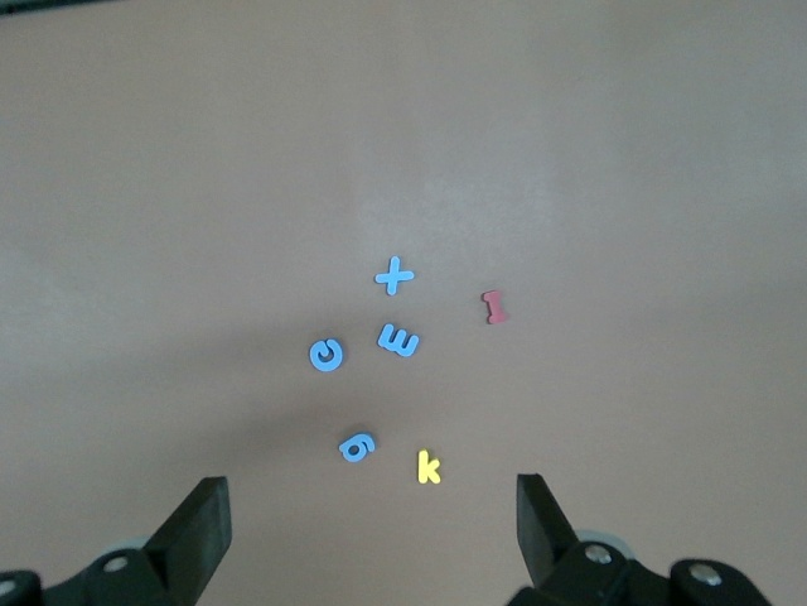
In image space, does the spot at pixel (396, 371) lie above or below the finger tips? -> above
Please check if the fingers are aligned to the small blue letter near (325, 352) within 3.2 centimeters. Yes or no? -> no
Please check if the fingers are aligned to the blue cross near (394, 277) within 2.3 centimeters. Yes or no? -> no
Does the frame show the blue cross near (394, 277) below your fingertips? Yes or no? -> no
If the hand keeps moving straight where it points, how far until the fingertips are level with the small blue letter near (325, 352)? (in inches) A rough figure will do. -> 12 inches
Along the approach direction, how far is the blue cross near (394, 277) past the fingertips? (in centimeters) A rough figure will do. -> 32 centimeters
